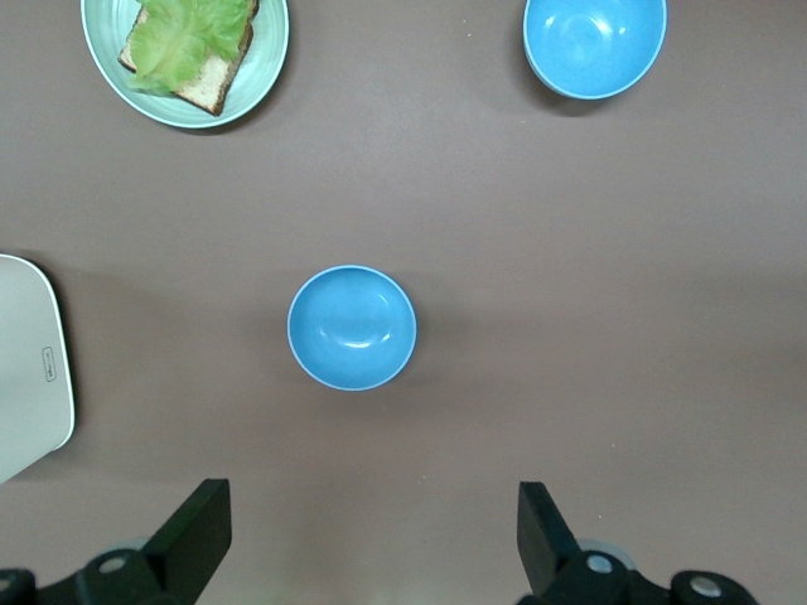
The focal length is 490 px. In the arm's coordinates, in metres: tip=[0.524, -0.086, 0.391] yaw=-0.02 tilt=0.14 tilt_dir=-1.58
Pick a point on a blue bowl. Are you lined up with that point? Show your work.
Blue bowl: pixel (351, 318)
Spot straight below the gripper: (396, 289)
Offset right in the picture ≈ -0.052 m
Offset up in the picture ≈ -0.037 m
Picture right, in the arm's axes = (cos(yaw), sin(yaw)) = (cos(-0.02), sin(-0.02)) = (1.000, -0.020)
Picture up, in the arm's axes = (-sin(yaw), cos(yaw)) = (0.020, 1.000)
Move = offset right × picture right + offset up × picture up = -0.052 × (1.000, -0.020) + (-0.037) × (0.020, 1.000) = (-0.053, -0.036) m
Goal = tip + move = (0.524, -0.086) + (-0.053, -0.036) = (0.471, -0.122) m
Distance to move = √((-0.053)² + (-0.036)²) = 0.064 m
Lined up (within 0.02 m)? 0.064 ≥ 0.02, so no
